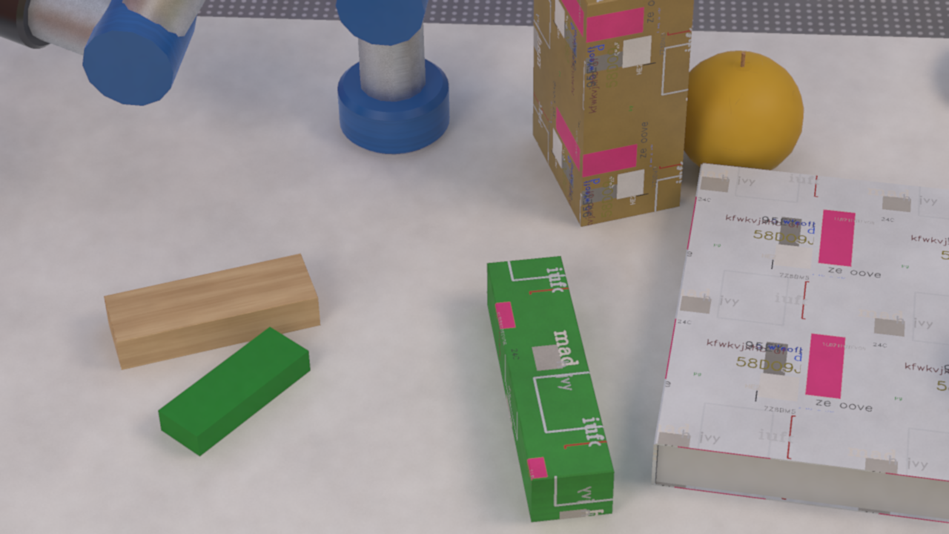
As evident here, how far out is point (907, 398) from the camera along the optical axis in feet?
3.82

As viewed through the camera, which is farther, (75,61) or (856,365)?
(75,61)

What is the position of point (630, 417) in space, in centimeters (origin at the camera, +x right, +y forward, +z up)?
(8.9, 120.2, -8.6)

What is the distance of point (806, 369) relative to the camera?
1.18 m

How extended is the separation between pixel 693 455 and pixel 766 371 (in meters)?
0.07

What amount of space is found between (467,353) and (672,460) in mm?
156

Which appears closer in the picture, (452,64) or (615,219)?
(615,219)

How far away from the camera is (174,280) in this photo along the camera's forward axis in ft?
4.13

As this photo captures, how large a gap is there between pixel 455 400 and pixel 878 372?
0.24 meters

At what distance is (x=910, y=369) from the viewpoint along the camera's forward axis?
3.872ft

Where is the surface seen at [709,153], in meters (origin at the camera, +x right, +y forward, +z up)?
(0.148, 1.323, 0.072)

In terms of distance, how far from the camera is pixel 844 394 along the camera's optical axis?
45.91 inches

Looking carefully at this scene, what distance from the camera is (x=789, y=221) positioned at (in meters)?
1.28

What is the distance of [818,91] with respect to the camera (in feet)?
4.69

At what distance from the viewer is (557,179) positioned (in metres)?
1.36

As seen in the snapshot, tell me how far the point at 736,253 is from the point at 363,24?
0.906ft

